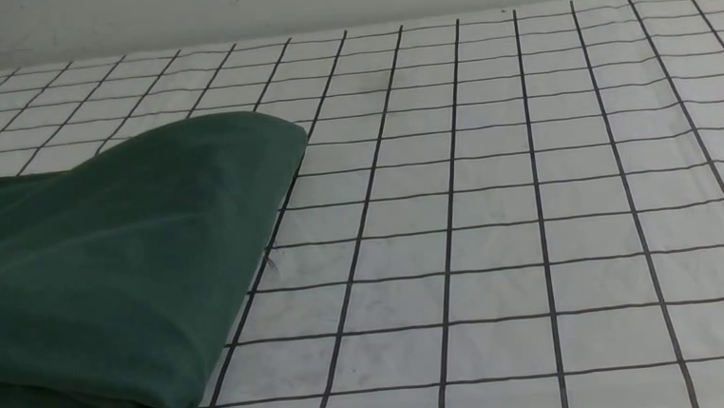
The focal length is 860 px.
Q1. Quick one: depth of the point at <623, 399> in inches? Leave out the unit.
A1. 11.9

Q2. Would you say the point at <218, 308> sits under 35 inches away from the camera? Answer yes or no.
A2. Yes

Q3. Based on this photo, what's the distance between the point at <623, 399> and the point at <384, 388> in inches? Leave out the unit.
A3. 3.7

